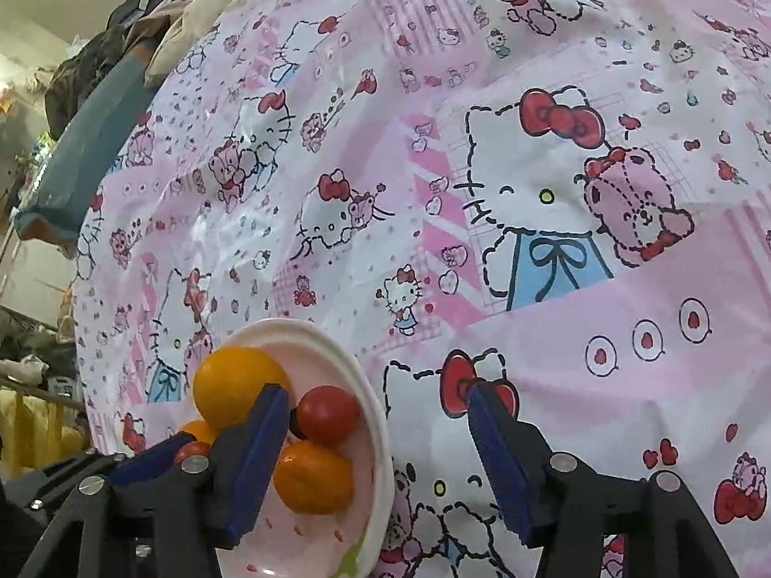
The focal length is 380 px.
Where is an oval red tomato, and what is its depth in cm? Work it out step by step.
Pixel: (329, 413)
Edges: (306, 392), (348, 434)
Span in pixels = sqrt((348 - 306)^2 + (434 - 392)^2) = 59 px
Physical span: about 3.1 cm
Distance from the camera = focal length * physical span / span in pixels = 380 * 3.1 / 59 = 20.0 cm
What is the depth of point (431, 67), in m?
0.25
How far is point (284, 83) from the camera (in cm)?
34.8
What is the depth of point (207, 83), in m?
0.45
